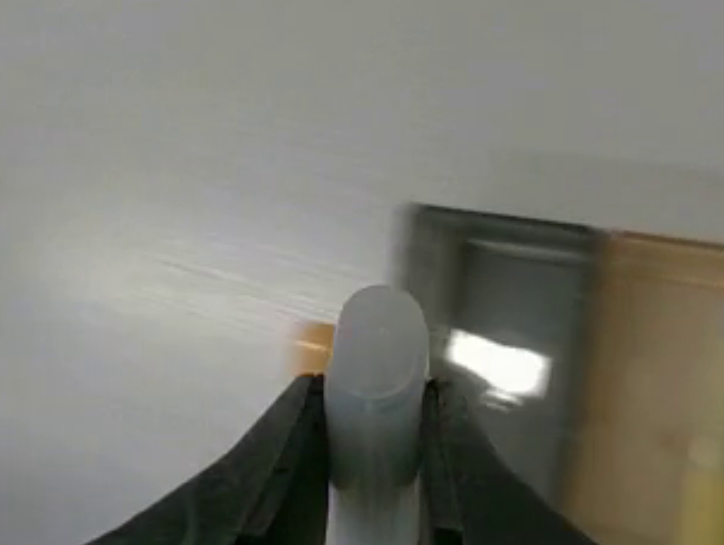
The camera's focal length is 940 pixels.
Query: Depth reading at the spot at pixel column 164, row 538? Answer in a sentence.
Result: The image puts the spot at pixel column 164, row 538 at a depth of 84 mm.
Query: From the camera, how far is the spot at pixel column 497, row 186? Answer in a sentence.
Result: The spot at pixel column 497, row 186 sits 436 mm from the camera.
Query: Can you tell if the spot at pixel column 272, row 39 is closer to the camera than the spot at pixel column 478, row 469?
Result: No
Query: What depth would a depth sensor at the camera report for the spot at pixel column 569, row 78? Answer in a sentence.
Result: Seen from the camera, the spot at pixel column 569, row 78 lies at a depth of 431 mm.
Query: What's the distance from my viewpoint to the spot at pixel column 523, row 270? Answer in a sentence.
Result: Along the camera's viewing axis, the spot at pixel column 523, row 270 is 427 mm out.
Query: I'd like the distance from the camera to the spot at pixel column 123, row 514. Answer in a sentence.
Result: Measured from the camera, the spot at pixel column 123, row 514 is 472 mm away.
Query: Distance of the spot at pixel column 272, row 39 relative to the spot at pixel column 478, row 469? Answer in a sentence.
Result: In the real scene, the spot at pixel column 478, row 469 and the spot at pixel column 272, row 39 are separated by 399 mm, point to point.
